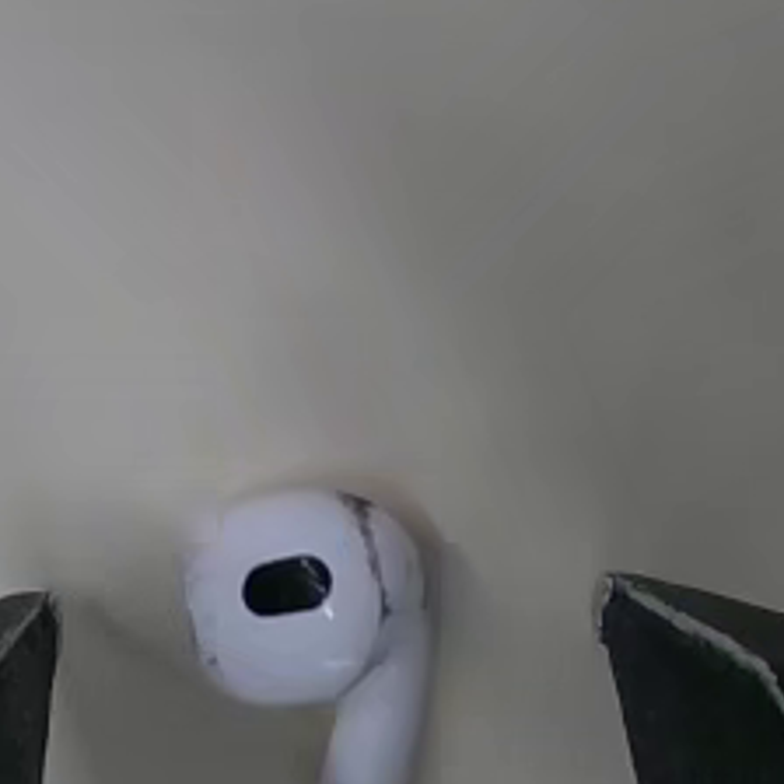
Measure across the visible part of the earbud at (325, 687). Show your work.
Actual size ≈ 1.6 cm
Edges: (222, 687), (425, 687)
Apparent size = 425 - 222 = 203 px
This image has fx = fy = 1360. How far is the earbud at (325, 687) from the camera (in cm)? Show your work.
Depth = focal length × actual size / apparent size = 1360 × 1.6 / 203 = 10.7 cm
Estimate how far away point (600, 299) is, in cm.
9.8
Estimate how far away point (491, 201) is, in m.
0.10
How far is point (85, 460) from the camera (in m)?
0.11
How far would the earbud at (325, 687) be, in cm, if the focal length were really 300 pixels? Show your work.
Depth = focal length × actual size / apparent size = 300 × 1.6 / 203 = 2.4 cm
